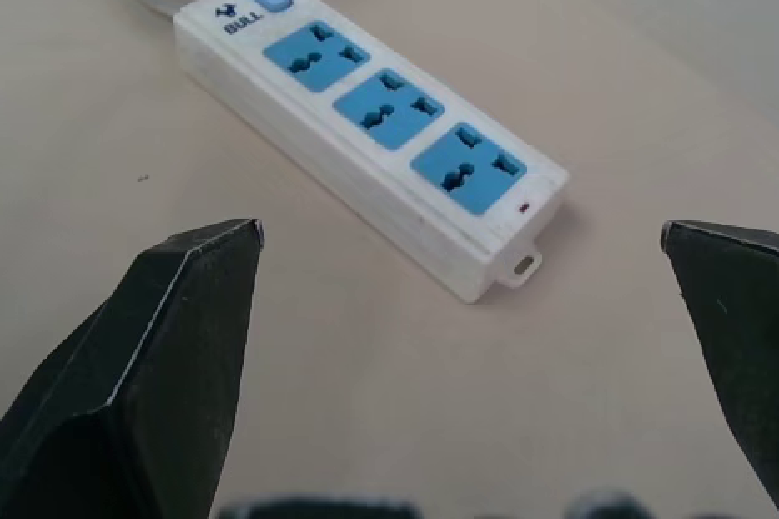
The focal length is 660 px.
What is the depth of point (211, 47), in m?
0.284
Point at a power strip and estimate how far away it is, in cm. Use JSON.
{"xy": [429, 171], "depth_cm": 25.1}
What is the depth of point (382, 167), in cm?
24.9
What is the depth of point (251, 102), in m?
0.285
